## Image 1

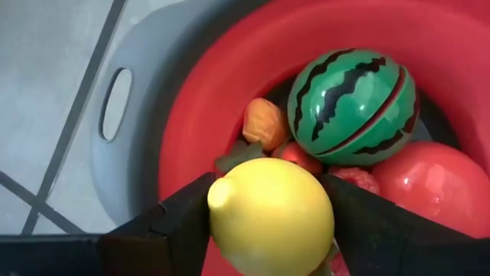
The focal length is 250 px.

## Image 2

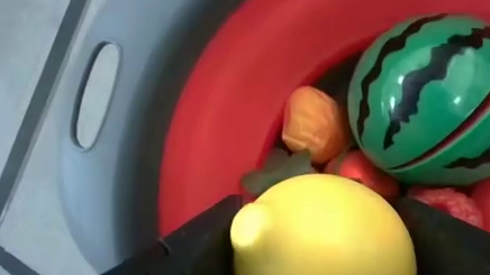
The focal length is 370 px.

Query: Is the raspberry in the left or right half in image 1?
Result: right
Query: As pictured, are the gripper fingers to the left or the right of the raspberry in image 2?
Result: left
